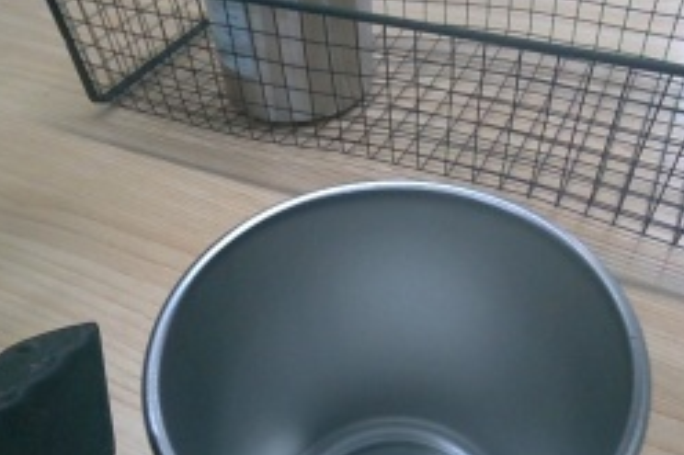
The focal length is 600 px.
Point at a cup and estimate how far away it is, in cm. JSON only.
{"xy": [395, 379], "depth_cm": 16.5}
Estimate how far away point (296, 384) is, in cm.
15.6
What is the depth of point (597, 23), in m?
0.380
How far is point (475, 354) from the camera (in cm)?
15.2
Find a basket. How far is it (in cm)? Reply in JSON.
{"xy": [530, 111], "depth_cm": 32.0}
